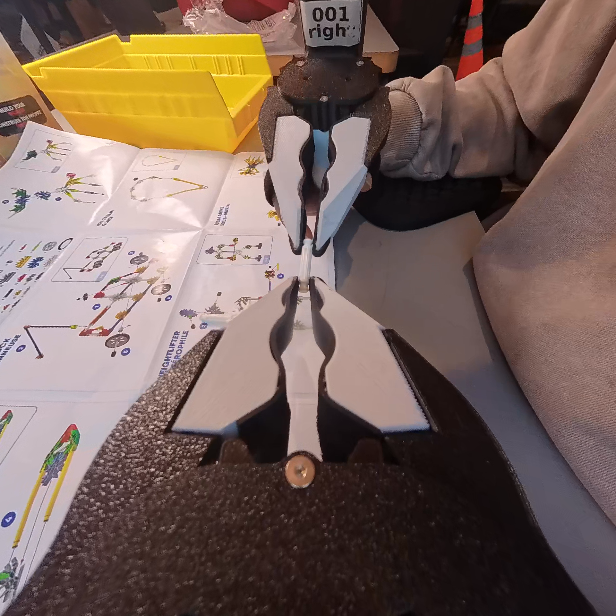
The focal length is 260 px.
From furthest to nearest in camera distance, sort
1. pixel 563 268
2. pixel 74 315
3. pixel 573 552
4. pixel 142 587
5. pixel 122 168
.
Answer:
pixel 122 168, pixel 74 315, pixel 563 268, pixel 573 552, pixel 142 587

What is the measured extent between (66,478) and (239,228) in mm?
247

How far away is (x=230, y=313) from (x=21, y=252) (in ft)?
0.847

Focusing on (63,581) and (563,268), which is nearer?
(63,581)

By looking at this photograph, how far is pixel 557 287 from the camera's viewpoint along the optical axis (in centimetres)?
16.2

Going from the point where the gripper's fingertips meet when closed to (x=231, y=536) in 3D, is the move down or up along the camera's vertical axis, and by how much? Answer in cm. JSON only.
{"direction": "down", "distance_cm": 5.3}

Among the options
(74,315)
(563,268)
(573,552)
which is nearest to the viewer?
(573,552)

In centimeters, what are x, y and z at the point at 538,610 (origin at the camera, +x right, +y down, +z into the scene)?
(3.3, 4.3, 3.7)

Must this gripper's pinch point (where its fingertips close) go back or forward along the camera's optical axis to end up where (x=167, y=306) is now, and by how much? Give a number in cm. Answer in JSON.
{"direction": "forward", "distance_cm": 8.0}

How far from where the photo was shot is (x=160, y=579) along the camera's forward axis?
0.039 metres

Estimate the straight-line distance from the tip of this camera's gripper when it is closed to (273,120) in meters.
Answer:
0.121

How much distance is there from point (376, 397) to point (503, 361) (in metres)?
0.176

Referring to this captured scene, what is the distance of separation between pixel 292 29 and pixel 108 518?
2.421ft

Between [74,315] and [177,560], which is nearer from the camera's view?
[177,560]

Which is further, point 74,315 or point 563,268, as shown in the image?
point 74,315

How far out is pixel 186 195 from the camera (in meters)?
0.334

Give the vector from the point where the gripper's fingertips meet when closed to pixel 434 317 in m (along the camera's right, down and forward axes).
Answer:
(0.106, 0.023, 0.065)

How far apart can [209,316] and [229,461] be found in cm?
17.9

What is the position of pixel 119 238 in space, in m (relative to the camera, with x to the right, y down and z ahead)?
(-0.211, -0.077, 0.289)

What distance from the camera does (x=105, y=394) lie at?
188 mm

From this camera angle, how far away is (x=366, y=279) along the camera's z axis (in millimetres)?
244

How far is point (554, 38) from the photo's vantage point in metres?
0.232

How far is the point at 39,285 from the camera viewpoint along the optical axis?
9.90 inches

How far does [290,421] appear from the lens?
0.565 feet

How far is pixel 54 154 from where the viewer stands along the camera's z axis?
1.187 feet

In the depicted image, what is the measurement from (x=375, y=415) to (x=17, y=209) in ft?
1.523

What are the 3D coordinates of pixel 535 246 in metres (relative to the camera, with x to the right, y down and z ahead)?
(0.163, -0.044, 0.185)
